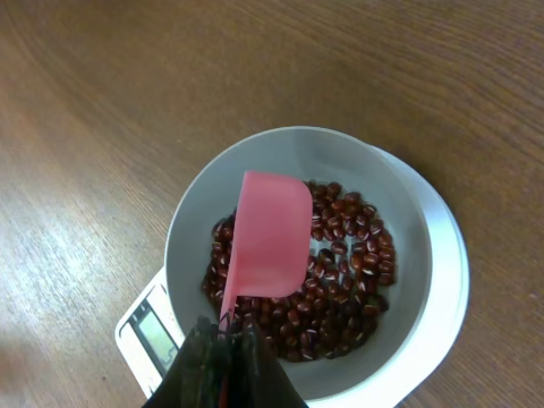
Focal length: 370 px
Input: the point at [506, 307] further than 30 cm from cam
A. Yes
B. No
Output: B
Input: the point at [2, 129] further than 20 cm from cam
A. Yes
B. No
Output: A
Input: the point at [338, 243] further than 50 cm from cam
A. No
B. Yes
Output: A
